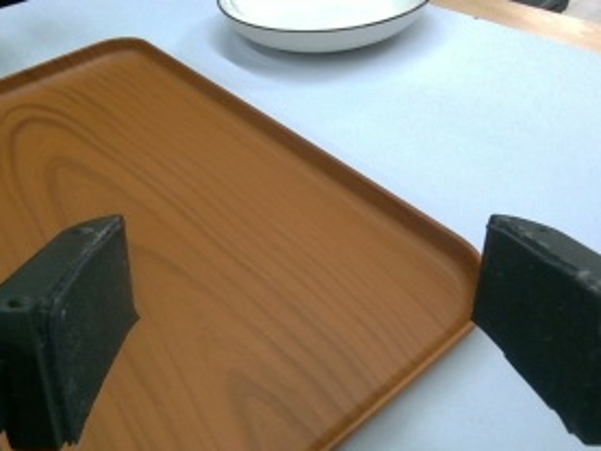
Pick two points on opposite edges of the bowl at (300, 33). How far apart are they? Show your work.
Physical size ~ 13.6 cm
Edges: (235, 26), (406, 26)
Size in pixels = 406 - 235 = 171 px
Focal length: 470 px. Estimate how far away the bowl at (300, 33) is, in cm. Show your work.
Distance = focal length * physical size / size in pixels = 470 * 13.6 / 171 = 37.4 cm
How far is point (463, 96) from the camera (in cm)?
32.2
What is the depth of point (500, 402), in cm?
17.5
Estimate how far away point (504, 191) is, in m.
0.254
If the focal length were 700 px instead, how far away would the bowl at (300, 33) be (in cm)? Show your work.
Distance = focal length * physical size / size in pixels = 700 * 13.6 / 171 = 55.7 cm
